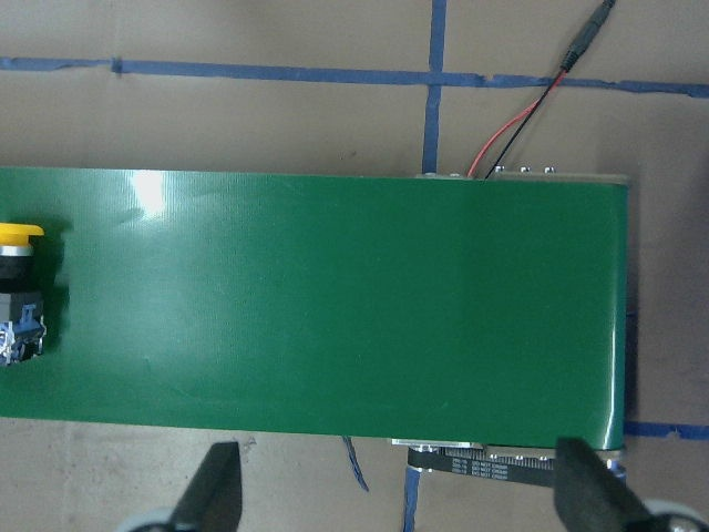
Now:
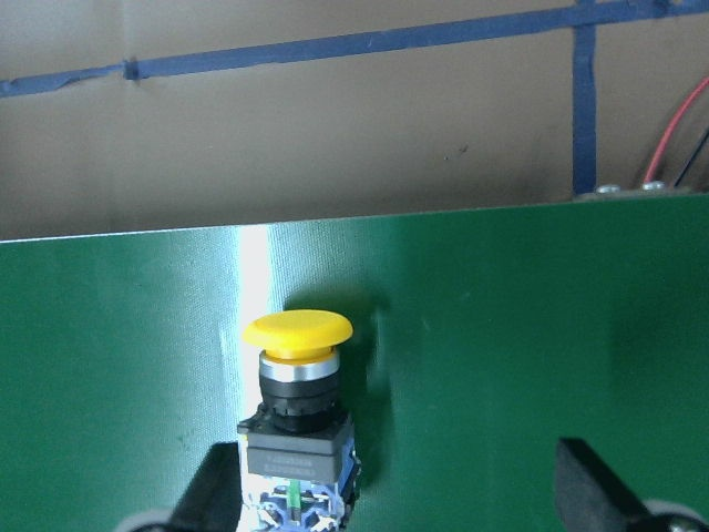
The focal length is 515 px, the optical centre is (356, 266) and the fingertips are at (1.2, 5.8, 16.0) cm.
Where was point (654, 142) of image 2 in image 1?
[471, 161]
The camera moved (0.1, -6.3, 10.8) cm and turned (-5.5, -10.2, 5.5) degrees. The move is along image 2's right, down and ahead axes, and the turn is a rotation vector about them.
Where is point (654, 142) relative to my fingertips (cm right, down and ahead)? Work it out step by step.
Same point in image 1: (471, 161)
Lens distortion: small
Corrected for the turn = (471, 161) rotated by (5.5, 10.2, -5.5) degrees = (563, 84)
Disparity in x = 563 - 654 = -91 px
Pixels from centre = 563 - 356 = 207 px
Depth = (focal length · move right - pixels from centre · move ahead) / disparity = (515 · 0.1 - 207 · 10.8) / (-91) = (51.5 - 2235.6) / (-91) = -2184.1 / (-91) = 24.0 cm
Right of the camera = (x - centre x) · depth / focal length = (654 - 356) · 24.0 / 515 = 13.9 cm
Down from the camera = (y - centre y) · depth / focal length = (142 - 266) · 24.0 / 515 = -5.8 cm
Offset = (right, down, depth) - fingertips = (13.9, -5.8, 24.0) - (1.2, 5.8, 16.0) = (12.7, -11.6, 8.0) cm
Would closing now pinch that exact spot? no
